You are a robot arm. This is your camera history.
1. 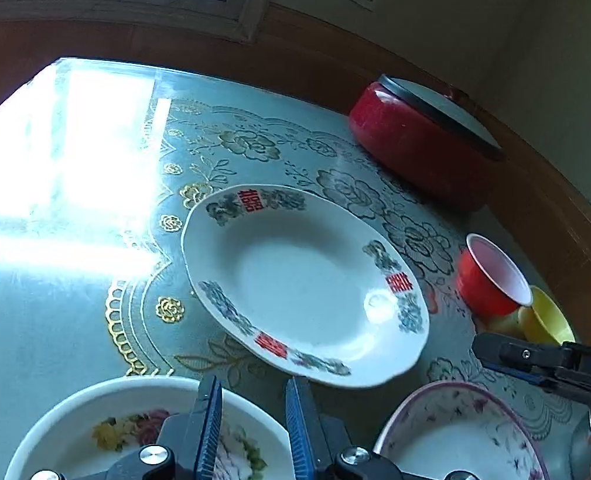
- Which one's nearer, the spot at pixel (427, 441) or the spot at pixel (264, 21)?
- The spot at pixel (427, 441)
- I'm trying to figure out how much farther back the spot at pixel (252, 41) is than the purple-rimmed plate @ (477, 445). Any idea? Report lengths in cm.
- Approximately 96.3 centimeters
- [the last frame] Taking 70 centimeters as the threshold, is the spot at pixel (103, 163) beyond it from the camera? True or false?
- False
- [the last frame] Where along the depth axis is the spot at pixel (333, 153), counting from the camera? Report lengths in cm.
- Approximately 58.2 centimeters
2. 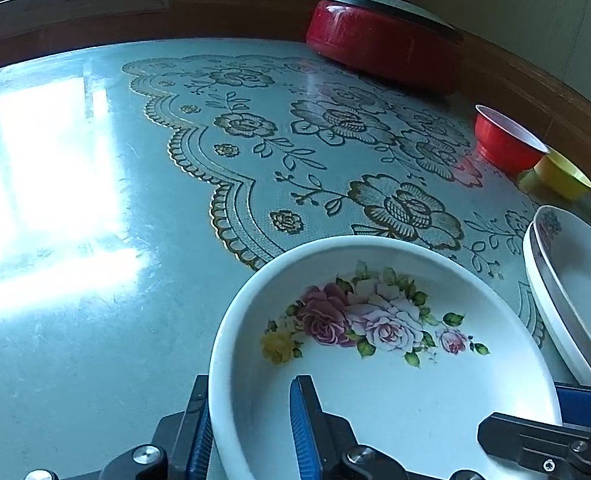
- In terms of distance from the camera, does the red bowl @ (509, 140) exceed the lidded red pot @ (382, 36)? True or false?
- False
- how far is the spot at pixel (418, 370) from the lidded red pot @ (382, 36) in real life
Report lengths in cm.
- Approximately 58.6 centimeters
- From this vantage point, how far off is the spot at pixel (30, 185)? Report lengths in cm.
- Approximately 20.1 centimeters
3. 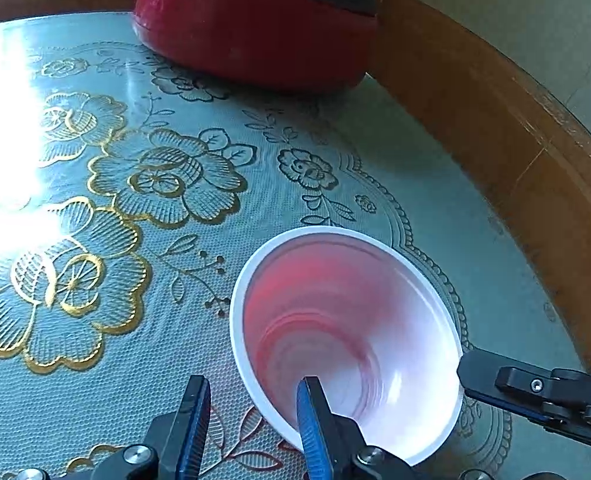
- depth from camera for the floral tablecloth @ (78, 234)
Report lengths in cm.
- Approximately 18.9 centimeters
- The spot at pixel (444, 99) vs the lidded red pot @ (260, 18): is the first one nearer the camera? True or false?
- False
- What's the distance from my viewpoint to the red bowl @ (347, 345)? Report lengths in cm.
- Approximately 19.8 centimeters
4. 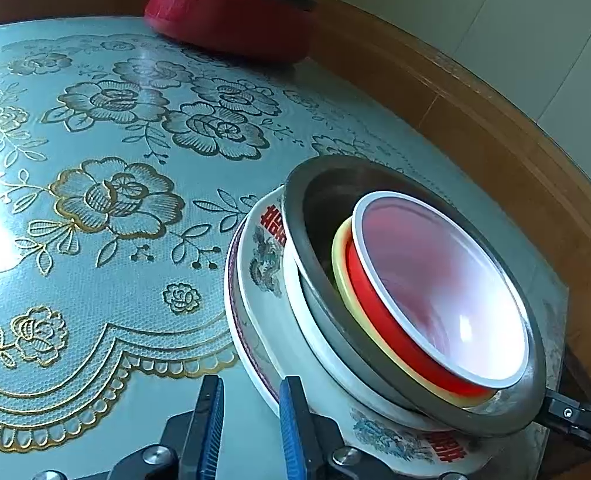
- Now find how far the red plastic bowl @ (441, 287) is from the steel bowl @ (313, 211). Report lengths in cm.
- Approximately 9.6 centimeters
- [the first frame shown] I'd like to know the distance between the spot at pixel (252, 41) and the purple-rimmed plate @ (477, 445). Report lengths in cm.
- Approximately 134.9 centimeters
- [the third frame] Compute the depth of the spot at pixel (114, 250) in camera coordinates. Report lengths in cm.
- Approximately 19.2 centimeters
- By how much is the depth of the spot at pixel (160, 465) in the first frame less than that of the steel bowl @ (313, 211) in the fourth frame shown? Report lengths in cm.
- 11.7 centimeters
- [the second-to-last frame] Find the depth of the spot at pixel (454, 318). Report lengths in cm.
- Approximately 26.8 centimeters
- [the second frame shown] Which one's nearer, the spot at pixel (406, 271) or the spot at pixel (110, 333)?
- The spot at pixel (110, 333)
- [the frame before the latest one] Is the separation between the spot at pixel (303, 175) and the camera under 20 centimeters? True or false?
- False
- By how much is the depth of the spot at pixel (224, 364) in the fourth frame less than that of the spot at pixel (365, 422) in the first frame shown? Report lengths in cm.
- 5.6 centimeters
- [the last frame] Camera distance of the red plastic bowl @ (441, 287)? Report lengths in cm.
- Approximately 20.7 centimeters
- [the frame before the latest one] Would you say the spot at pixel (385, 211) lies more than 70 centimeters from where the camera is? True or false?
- False
